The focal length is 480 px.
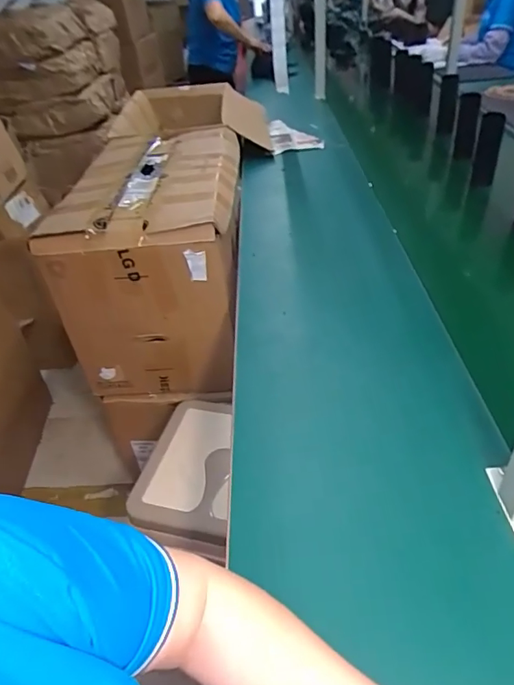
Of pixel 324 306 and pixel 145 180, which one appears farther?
pixel 145 180

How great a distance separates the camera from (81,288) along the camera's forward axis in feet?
3.269

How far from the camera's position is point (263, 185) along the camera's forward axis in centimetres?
135.2

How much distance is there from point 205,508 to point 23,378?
1.360m

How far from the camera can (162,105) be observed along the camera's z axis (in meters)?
2.064

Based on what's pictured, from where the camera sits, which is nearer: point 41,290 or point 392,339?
point 392,339

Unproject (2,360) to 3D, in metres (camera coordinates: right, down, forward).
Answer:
(-0.990, 0.072, 1.877)

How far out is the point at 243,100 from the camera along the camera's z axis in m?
2.012

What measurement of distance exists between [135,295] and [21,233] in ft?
3.051

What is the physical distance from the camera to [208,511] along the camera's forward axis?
0.863 m

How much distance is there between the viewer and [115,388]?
1.182 meters

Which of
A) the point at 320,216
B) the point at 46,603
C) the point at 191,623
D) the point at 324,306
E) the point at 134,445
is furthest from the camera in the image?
the point at 134,445

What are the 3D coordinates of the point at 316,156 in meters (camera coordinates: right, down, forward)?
(0.201, -0.629, 1.633)

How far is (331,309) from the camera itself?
3.096 ft

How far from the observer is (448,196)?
1560 millimetres

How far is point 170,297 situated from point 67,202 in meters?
0.353

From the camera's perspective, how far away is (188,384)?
1.167 metres

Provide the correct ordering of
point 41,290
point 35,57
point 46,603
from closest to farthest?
1. point 46,603
2. point 41,290
3. point 35,57

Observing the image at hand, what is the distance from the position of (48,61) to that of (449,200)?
191.7cm

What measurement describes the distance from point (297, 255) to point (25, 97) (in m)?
1.965

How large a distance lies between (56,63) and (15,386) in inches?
59.70

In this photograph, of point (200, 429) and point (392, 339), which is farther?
point (200, 429)

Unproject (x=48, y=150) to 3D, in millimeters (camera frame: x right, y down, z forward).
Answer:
(-1061, -978, 2463)
